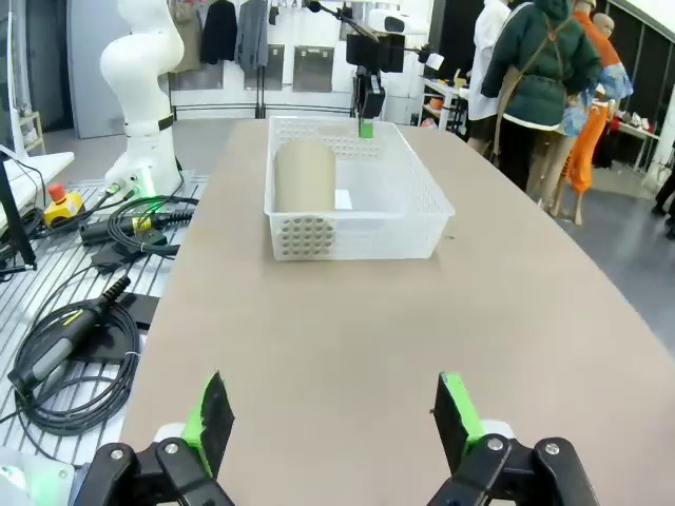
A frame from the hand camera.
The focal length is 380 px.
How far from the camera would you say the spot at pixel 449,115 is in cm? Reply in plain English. Looks like 273.9 centimeters.
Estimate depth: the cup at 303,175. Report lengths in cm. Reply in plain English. Estimated at 44.5 centimeters.
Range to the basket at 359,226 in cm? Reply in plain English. Maybe 40.5 centimeters.
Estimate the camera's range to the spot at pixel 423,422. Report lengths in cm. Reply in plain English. I'd say 28.1 centimeters.
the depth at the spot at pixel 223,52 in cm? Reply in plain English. 326.7 centimeters.
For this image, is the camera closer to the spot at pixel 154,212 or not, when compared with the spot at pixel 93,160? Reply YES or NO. YES
